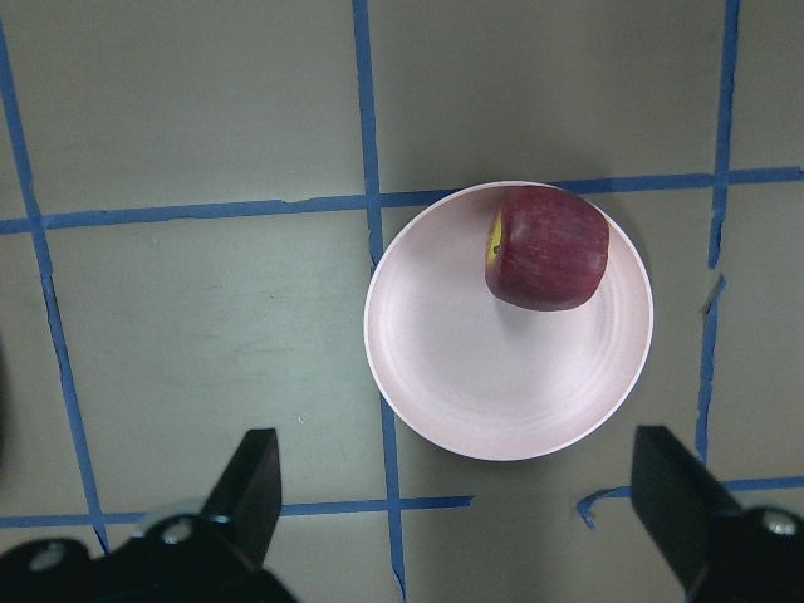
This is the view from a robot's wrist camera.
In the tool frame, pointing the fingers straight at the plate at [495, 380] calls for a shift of 0.044m right and 0.078m down.
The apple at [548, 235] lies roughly 0.204m from the fingertips.
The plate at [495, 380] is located 0.282m from the end effector's fingertips.
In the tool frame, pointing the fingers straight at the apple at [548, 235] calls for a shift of 0.062m right and 0.037m up.
